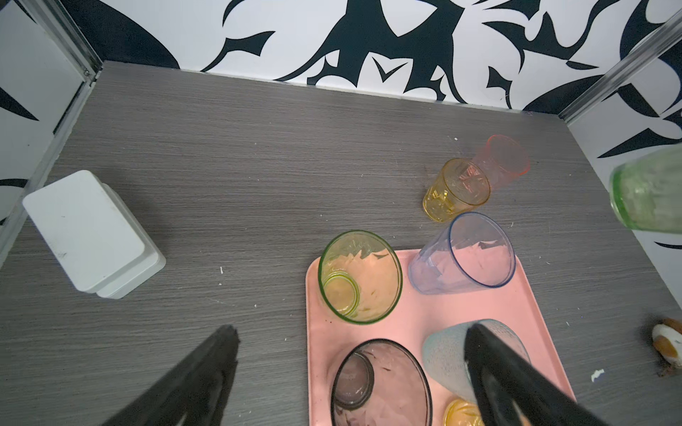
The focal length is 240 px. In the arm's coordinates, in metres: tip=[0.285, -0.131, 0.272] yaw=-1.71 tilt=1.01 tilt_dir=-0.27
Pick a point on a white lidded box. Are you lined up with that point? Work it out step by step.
White lidded box: pixel (92, 235)
Spot straight below the gripper: (307, 349)
Error right in the image ≈ -0.255 m
Error up in the image ≈ 0.105 m
Image right, in the arm's axes = (cos(yaw), sin(yaw)) = (cos(-1.71), sin(-1.71)) = (-0.139, -0.990)
Image up, in the arm's axes = (-sin(yaw), cos(yaw)) = (0.990, -0.139)
Move = error right * image right + error up * image up = -0.255 * (-0.139, -0.990) + 0.105 * (0.990, -0.139) = (0.139, 0.238) m
New position = tip + move = (0.285, -0.131) + (0.139, 0.238) = (0.424, 0.107) m
Distance to move = sqrt(0.139^2 + 0.238^2) = 0.276 m
Lined up (within 0.02 m)? 0.276 >= 0.02, so no
